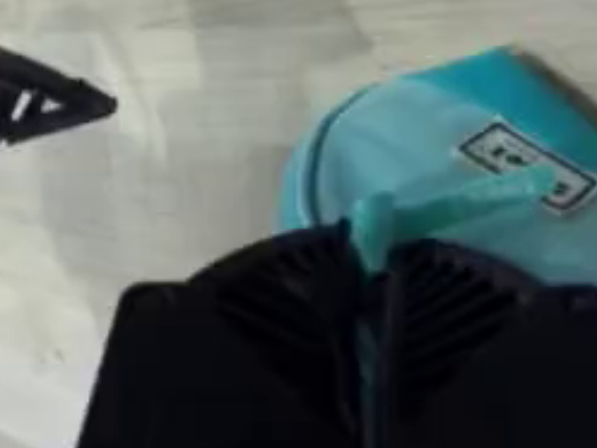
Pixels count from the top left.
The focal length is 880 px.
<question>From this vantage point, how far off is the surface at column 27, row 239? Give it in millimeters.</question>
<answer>470 millimeters</answer>
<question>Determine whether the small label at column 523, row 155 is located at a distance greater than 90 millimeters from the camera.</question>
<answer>Yes</answer>
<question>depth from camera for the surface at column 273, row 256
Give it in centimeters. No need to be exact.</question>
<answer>17 centimeters</answer>
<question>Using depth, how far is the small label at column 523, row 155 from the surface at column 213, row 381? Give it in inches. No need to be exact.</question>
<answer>5 inches</answer>
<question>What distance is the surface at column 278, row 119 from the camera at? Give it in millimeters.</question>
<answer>331 millimeters</answer>
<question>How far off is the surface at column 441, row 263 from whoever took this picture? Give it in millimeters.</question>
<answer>165 millimeters</answer>
